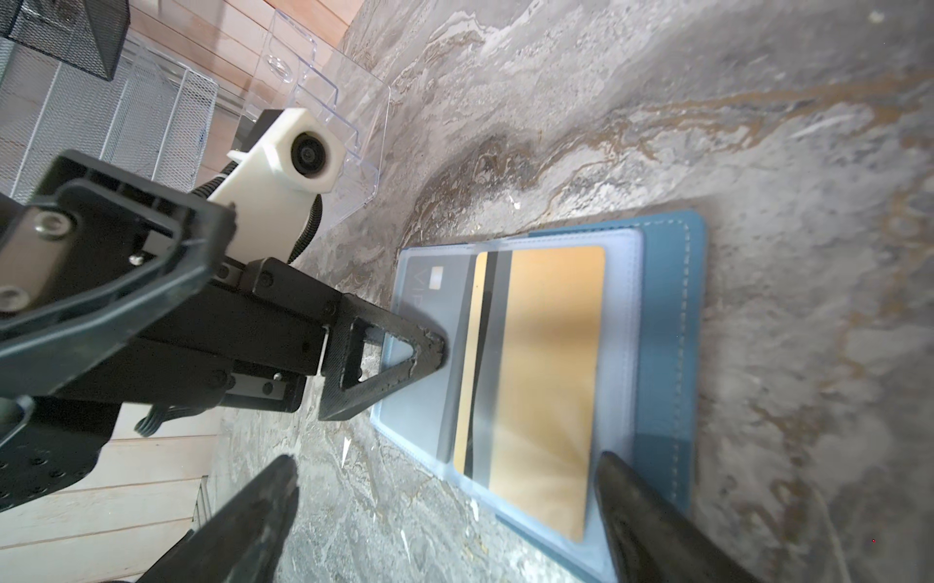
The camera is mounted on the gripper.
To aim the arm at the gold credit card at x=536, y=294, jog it 1.4 in to the right and 1.3 in up.
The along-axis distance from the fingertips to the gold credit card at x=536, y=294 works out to 1.6 in.
